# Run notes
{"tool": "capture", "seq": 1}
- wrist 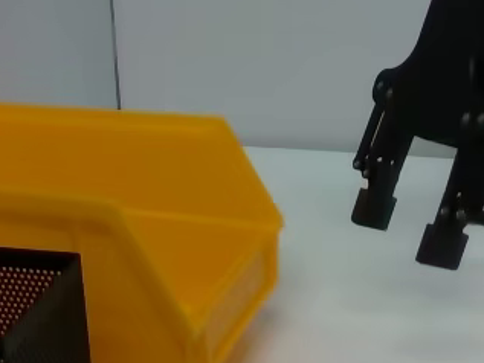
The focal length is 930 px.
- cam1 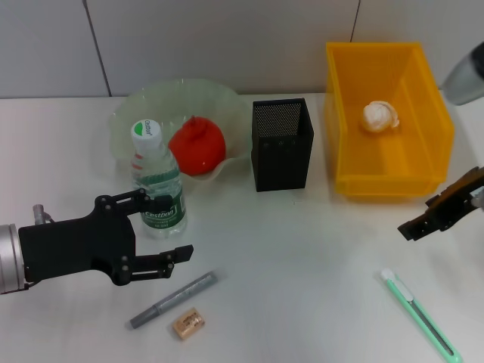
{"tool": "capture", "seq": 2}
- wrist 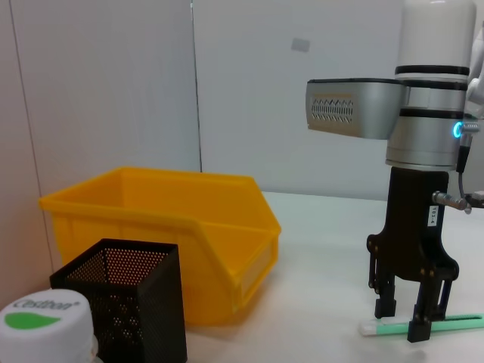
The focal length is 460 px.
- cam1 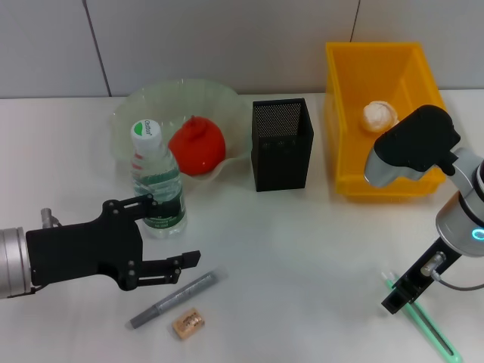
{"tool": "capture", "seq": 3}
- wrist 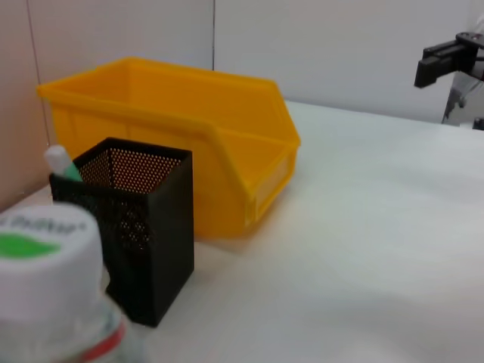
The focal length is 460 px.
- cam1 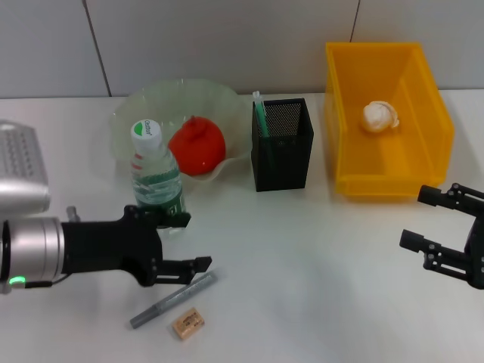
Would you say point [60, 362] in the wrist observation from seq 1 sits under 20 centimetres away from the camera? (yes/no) No
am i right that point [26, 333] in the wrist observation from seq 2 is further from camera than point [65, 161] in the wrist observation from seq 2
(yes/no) No
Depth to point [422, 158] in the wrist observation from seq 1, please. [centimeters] 83.4 centimetres.
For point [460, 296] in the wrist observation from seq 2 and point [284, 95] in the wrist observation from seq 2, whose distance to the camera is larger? Point [284, 95] in the wrist observation from seq 2 is the farther one.
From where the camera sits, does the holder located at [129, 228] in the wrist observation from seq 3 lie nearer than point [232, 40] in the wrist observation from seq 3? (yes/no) Yes
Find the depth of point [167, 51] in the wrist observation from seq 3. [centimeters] About 69.3 centimetres.
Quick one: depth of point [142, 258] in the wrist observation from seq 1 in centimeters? Estimated at 41.9 centimetres.
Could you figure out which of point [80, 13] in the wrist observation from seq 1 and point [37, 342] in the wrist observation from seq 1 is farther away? point [80, 13] in the wrist observation from seq 1
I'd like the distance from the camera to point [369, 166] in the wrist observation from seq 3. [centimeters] 58.9 centimetres.
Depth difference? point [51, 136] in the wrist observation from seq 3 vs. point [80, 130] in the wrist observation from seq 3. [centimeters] The gap is 8.4 centimetres.
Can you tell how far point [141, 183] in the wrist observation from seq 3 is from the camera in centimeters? It's about 36.5 centimetres away.
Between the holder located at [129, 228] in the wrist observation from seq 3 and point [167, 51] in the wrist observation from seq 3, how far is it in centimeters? I get 46.0 centimetres.
